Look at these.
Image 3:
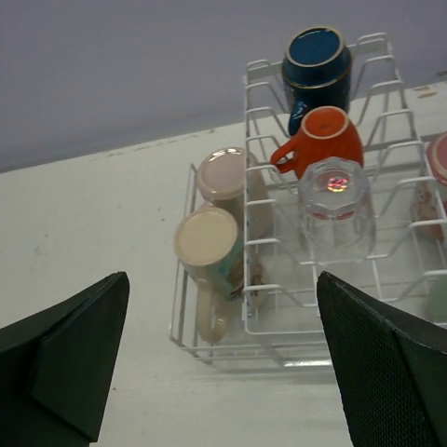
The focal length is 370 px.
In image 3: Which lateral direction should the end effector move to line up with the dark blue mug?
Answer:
Right
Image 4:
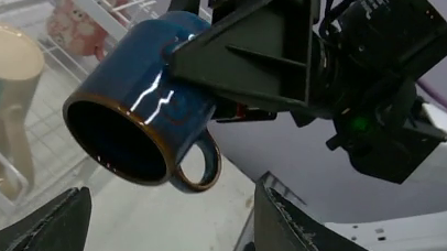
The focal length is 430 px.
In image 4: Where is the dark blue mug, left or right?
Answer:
Left
